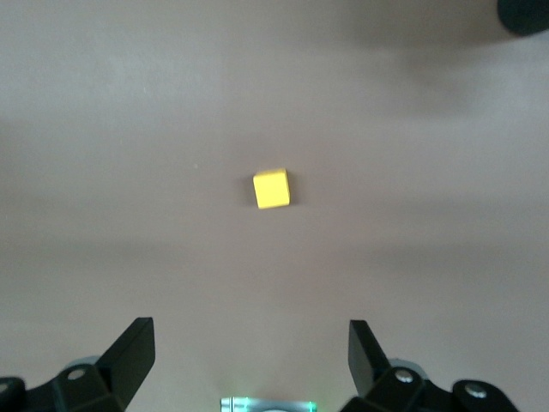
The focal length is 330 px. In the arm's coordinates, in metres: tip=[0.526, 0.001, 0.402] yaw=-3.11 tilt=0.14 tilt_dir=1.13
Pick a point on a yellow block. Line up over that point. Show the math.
Yellow block: at (269, 182)
Going straight down, the gripper lands at: (282, 189)
Error right in the picture ≈ -0.020 m
Error up in the picture ≈ 0.012 m
Picture right, in the arm's axes = (cos(yaw), sin(yaw)) = (cos(-3.11), sin(-3.11)) = (-1.000, -0.032)
Picture up, in the arm's axes = (-sin(yaw), cos(yaw)) = (0.032, -1.000)
Move = error right · picture right + error up · picture up = -0.020 · (-1.000, -0.032) + 0.012 · (0.032, -1.000) = (0.020, -0.011) m
Target = tip + move = (0.526, 0.001) + (0.020, -0.011) = (0.546, -0.010) m
Length of the move = √(0.020² + (-0.011)²) = 0.023 m
Lined up before moving (within 0.02 m)? 0.023 ≥ 0.02, so no
